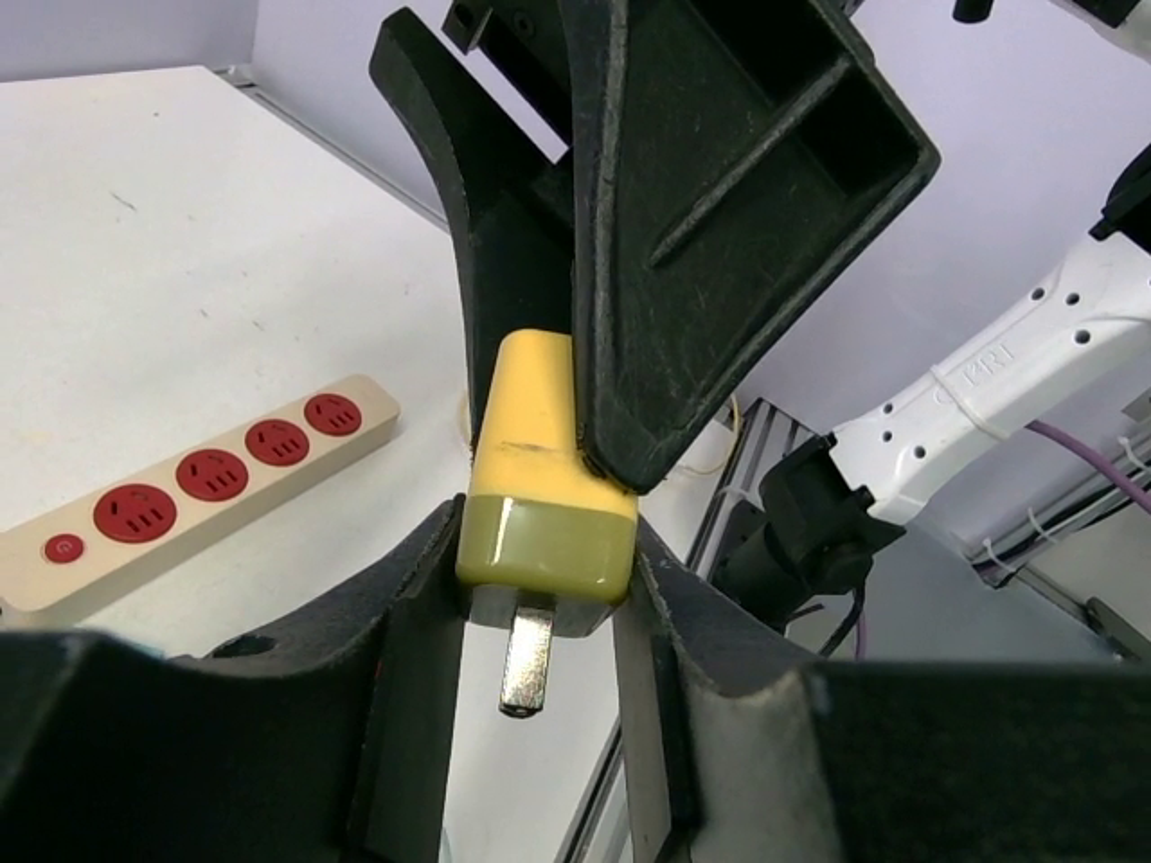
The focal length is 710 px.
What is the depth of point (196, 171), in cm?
62.1
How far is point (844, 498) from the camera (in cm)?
44.3
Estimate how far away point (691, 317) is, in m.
0.113
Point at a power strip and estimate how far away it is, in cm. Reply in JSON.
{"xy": [69, 561], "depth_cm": 32.9}
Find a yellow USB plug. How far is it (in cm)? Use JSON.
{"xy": [549, 525], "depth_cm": 10.6}
